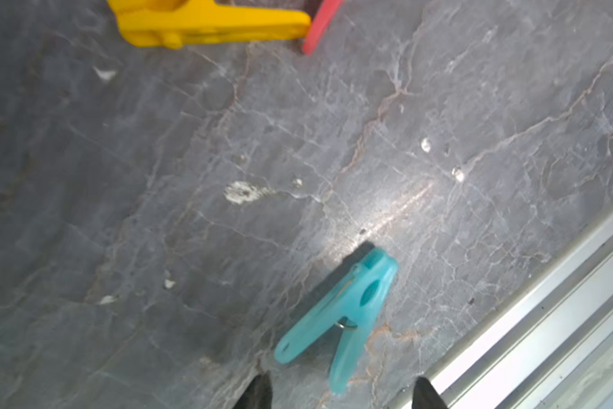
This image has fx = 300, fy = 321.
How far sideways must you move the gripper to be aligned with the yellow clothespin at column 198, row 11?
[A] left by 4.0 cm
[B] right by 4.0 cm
A

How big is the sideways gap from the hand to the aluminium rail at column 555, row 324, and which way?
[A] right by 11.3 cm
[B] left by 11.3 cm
A

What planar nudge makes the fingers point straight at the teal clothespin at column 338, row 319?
left by 0.0 cm; up by 0.5 cm

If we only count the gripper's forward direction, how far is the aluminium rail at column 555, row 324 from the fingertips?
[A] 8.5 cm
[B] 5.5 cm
B

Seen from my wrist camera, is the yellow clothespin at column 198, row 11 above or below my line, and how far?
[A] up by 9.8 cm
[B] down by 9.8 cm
A

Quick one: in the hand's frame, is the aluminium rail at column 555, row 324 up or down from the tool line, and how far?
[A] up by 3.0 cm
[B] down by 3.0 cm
B

